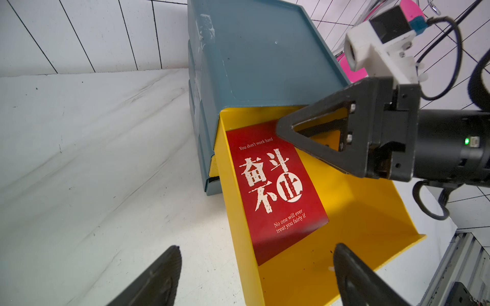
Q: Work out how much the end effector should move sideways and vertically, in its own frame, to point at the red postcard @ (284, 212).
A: right 37mm, down 53mm
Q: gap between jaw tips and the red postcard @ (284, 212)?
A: 104mm
